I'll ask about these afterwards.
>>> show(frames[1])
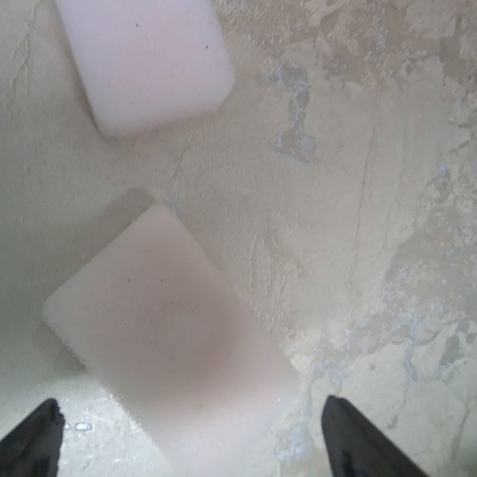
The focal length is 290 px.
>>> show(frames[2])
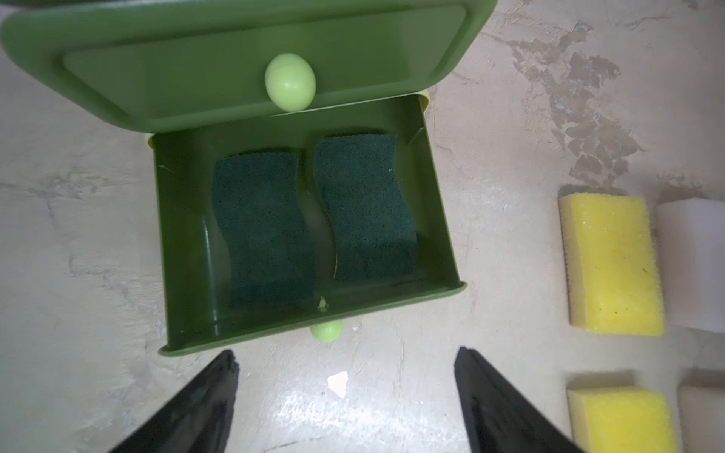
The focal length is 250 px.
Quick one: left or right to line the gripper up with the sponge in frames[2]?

right

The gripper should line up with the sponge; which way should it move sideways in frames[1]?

left

